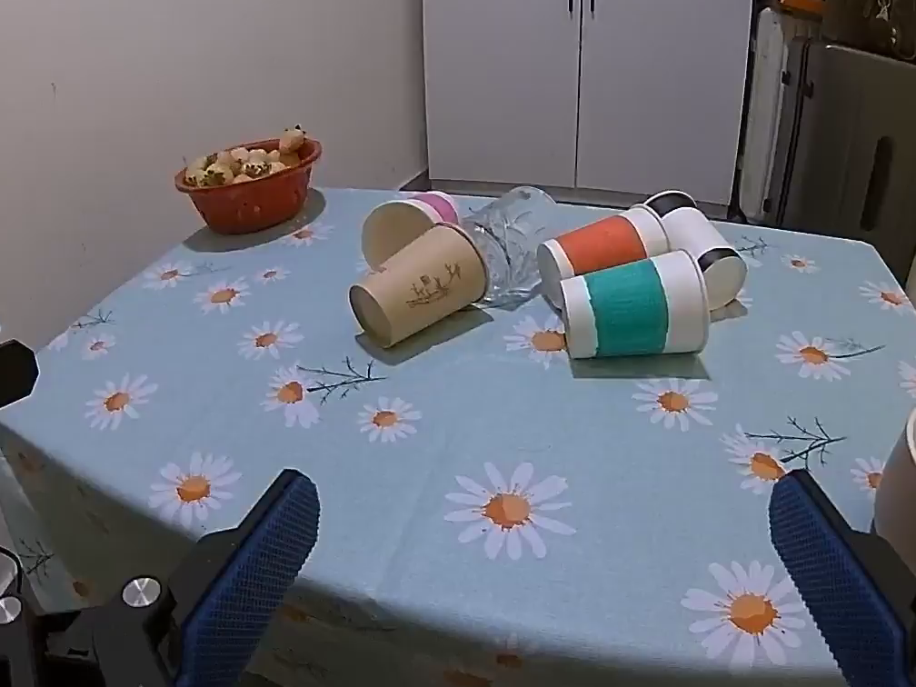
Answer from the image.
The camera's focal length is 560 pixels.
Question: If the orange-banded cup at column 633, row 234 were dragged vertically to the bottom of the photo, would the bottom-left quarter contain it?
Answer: no

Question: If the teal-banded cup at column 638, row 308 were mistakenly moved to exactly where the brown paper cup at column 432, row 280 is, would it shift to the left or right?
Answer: left

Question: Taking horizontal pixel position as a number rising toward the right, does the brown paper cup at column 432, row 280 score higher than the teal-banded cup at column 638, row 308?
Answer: no

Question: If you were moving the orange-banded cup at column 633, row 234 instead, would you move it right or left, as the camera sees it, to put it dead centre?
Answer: left

